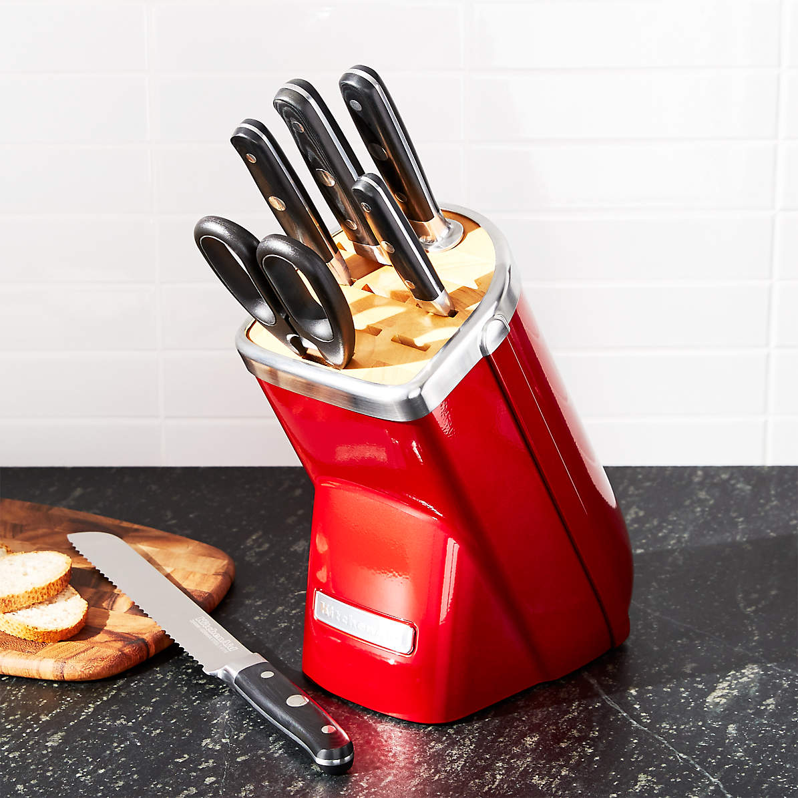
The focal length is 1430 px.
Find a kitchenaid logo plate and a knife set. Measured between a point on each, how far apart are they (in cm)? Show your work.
Kitchenaid logo plate: pixel (364, 624), depth ≈ 78.2 cm
Knife set: pixel (421, 425), depth ≈ 70.6 cm
Gap in the image plane ≈ 11.4 cm
Depth gap = 78.2 - 70.6 = 7.6 cm
Total distance = sqrt(gap in the image plane^2 + depth gap^2) = sqrt(11.4^2 + 7.6^2) = 13.7 cm
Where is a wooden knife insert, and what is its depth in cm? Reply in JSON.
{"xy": [398, 310], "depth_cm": 75.1}
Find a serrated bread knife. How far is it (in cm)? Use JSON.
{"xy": [220, 650], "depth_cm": 81.2}
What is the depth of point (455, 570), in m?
0.756
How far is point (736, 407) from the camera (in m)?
1.098
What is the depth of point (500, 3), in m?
1.015
